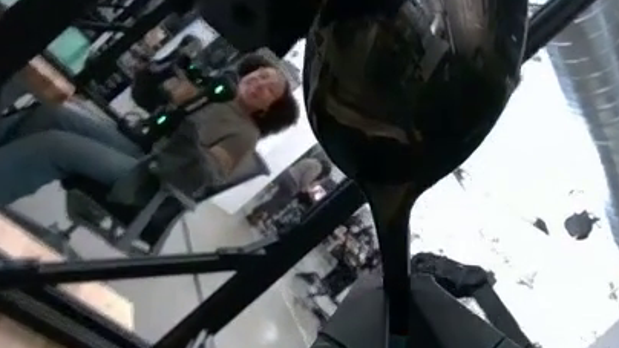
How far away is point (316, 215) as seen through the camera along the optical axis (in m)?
0.626

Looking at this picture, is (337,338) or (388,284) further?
(388,284)

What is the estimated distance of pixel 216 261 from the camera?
0.610m

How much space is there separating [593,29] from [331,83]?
297.7cm

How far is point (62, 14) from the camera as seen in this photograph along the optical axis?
47.3 centimetres

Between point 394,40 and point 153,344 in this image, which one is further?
point 153,344

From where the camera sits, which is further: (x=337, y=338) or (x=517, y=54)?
(x=517, y=54)

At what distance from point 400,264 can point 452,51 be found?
4.4 centimetres

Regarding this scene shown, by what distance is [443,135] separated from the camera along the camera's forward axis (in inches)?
3.90

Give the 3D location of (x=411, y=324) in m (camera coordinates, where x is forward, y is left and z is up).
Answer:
(0.086, -0.018, -0.027)

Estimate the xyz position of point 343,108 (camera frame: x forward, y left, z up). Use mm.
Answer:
(102, -7, 13)

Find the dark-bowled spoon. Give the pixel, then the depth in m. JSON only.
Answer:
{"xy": [411, 88], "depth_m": 0.100}

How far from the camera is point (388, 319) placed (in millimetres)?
82

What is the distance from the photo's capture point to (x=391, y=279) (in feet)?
0.323

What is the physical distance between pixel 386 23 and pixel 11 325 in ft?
1.923

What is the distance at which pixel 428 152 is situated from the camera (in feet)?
0.325

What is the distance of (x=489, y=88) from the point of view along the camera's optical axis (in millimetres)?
98

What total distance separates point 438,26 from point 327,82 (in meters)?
0.025
